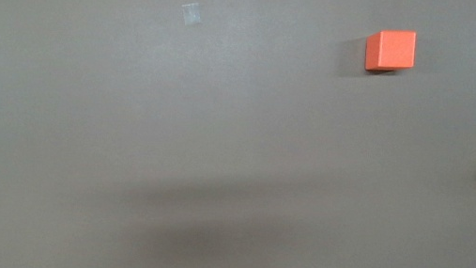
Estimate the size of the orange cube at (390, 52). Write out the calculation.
True size: about 5.4 cm
Opposite edges: (390, 30), (390, 70)
Size in the image = 70 - 30 = 40 px
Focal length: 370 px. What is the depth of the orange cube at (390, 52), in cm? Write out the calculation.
Depth = focal length * true size / size in the image = 370 * 5.4 / 40 = 50.0 cm
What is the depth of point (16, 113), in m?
0.569
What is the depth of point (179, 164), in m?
0.576
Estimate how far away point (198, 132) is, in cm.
56.9
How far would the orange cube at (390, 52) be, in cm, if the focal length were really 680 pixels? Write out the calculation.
Depth = focal length * true size / size in the image = 680 * 5.4 / 40 = 91.8 cm
